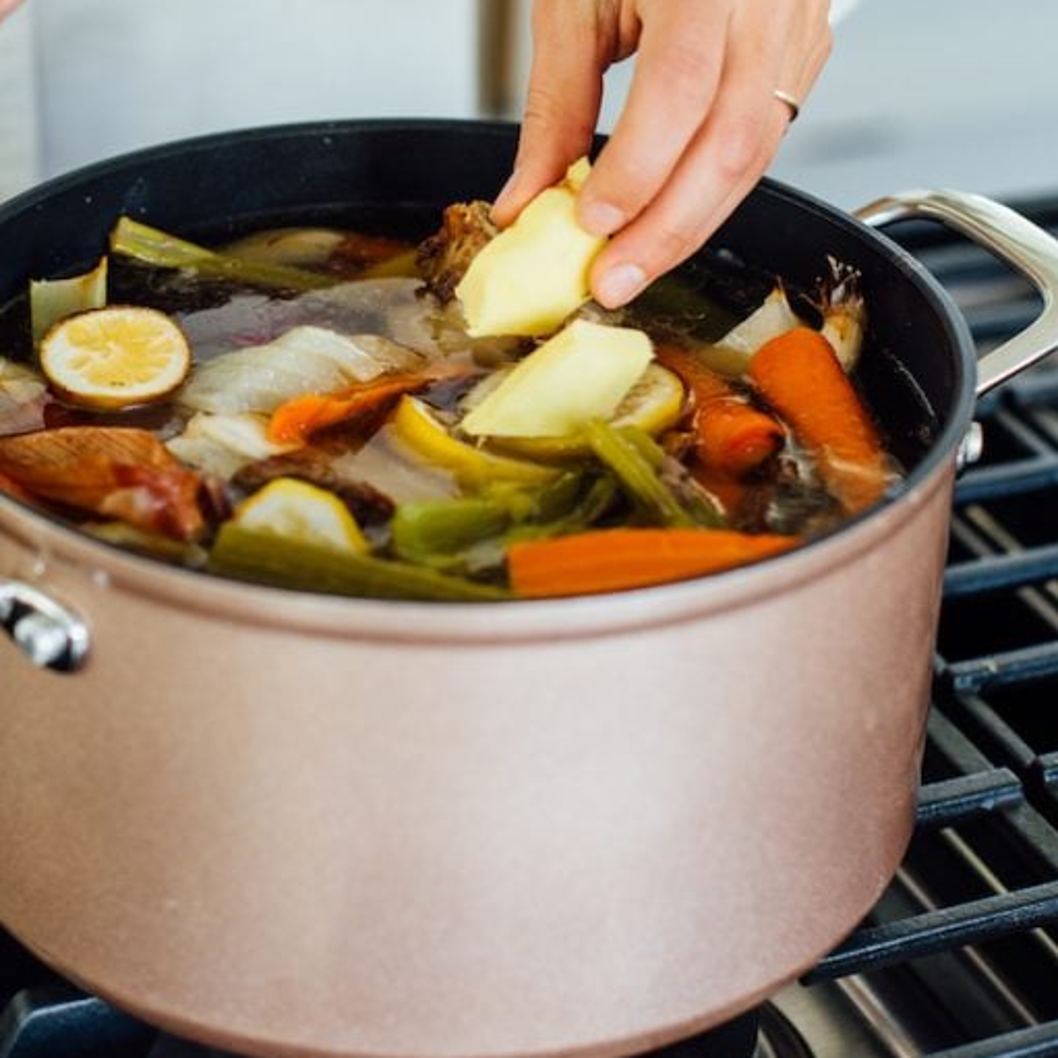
How much distance separates the camera from the celery stalk piece at pixel (334,570)?
Options: 386.3 centimetres | 40.0 centimetres | 85.2 centimetres | 181.5 centimetres
Answer: 85.2 centimetres
please estimate depth for the carrot piece at pixel (630,557)
Options: 84.9 centimetres | 146.5 centimetres
Answer: 84.9 centimetres
Depth to the lemon slice at pixel (114,357), please.
Options: 391.5 centimetres | 785.0 centimetres | 195.3 centimetres | 97.4 centimetres
Answer: 97.4 centimetres
